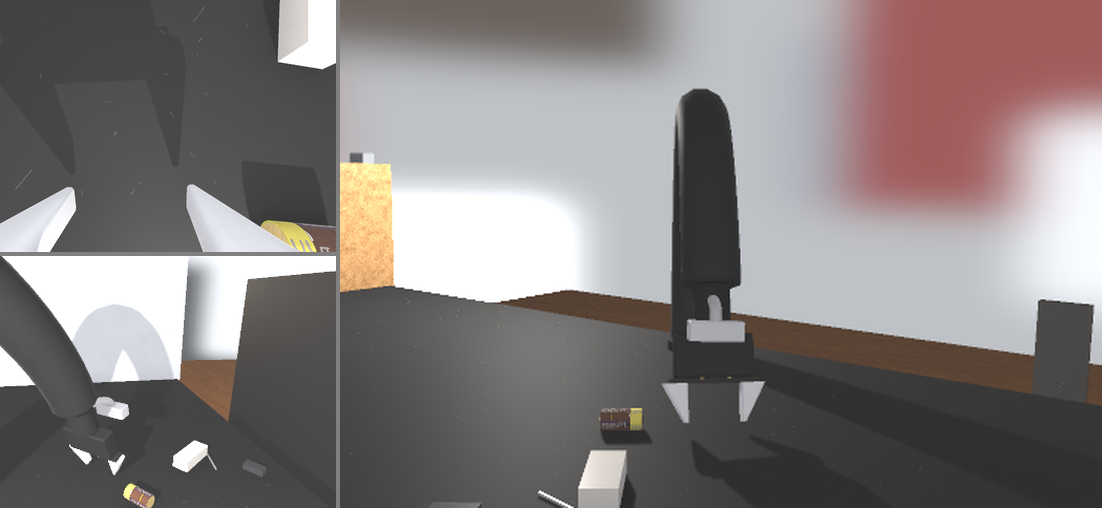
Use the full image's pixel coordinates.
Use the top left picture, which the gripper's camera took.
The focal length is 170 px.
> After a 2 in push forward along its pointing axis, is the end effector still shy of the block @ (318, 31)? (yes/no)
No
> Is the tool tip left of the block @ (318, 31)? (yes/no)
Yes
